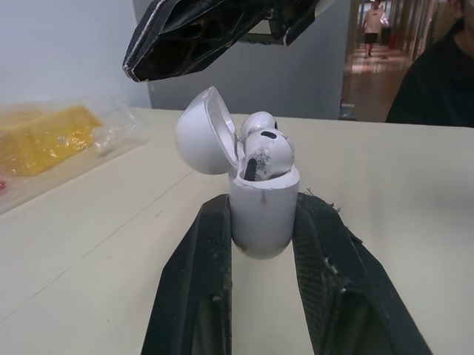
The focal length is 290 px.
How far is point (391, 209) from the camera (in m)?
0.288
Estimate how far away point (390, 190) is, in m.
0.320
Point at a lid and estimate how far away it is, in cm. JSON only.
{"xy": [206, 137], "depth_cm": 7.8}
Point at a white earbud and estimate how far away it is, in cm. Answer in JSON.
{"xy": [269, 149], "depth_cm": 7.8}
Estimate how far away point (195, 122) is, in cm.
7.8
